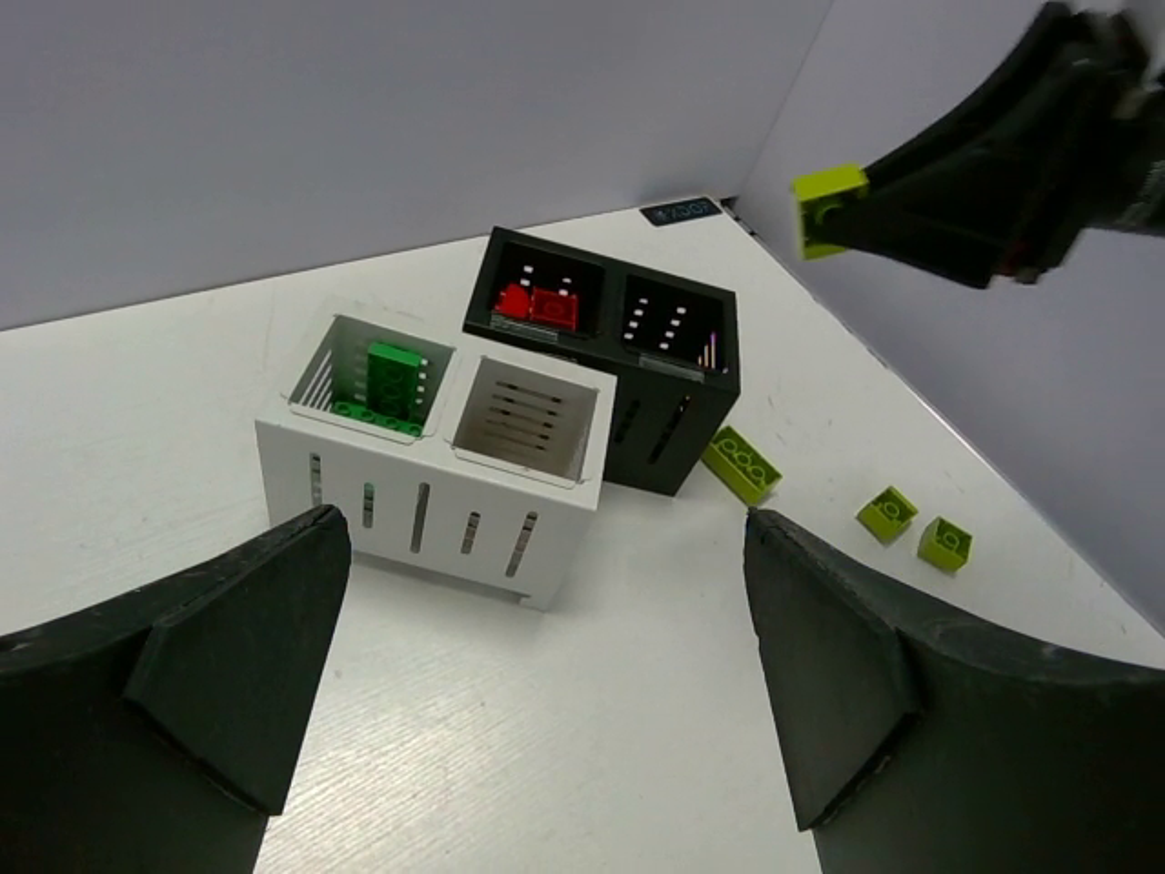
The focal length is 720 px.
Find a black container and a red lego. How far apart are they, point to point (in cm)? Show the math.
Black container: pixel (645, 326), depth ≈ 56.2 cm
Red lego: pixel (556, 310), depth ≈ 51.0 cm
Difference across the image ≈ 6.9 cm
Depth difference = 56.2 − 51.0 = 5.2 cm
Total distance = √(difference across the image² + depth difference²) = √(6.9² + 5.2²) = 8.6 cm
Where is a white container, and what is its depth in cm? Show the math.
Position in the image: (486, 499)
Edge pixels: (277, 397), (598, 499)
Apparent size = √((598 − 277)² + (499 − 397)²) = 337 px
Physical size ≈ 18.3 cm
Depth = focal length × physical size / apparent size = 720 × 18.3 / 337 = 39.1 cm
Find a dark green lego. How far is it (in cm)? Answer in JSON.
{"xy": [943, 547], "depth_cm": 58.4}
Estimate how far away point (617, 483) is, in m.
0.569
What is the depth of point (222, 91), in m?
0.483
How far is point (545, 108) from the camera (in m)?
0.643
